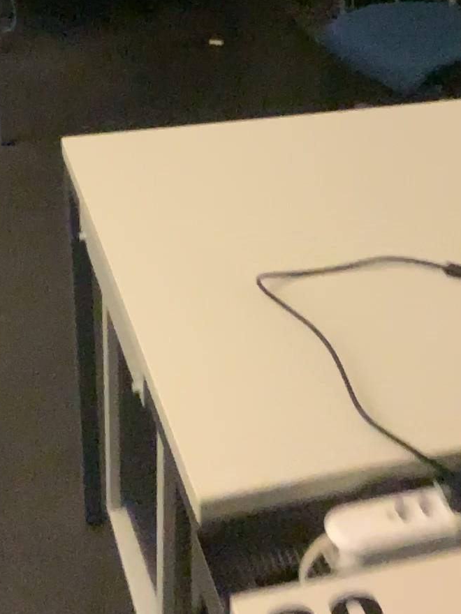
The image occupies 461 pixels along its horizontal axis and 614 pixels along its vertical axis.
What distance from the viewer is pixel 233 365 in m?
1.17

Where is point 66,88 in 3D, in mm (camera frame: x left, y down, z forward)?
(546, -726, 3696)

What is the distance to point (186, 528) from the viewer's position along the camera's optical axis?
1056 millimetres

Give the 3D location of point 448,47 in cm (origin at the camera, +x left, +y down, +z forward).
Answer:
(-59, -70, 294)

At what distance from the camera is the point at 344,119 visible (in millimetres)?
1708

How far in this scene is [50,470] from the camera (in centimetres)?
213

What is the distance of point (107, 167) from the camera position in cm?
156

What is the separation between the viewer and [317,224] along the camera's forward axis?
143 cm

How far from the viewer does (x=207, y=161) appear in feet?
5.20

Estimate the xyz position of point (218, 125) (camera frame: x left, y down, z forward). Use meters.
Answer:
(0.02, -0.28, 1.71)

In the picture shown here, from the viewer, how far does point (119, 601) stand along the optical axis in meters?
1.80

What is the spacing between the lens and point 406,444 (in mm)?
1082
